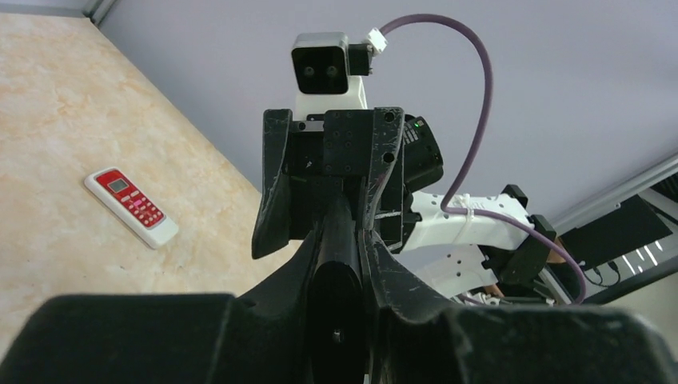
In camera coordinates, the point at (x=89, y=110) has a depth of 21.5 inches.
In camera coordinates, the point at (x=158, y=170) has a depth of 23.1 inches.
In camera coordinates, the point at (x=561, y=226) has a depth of 32.1 inches.
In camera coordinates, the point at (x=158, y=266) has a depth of 18.9 inches.
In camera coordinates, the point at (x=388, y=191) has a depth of 10.0 inches.
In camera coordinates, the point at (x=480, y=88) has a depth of 28.4 inches.
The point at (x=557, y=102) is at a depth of 28.3 inches.
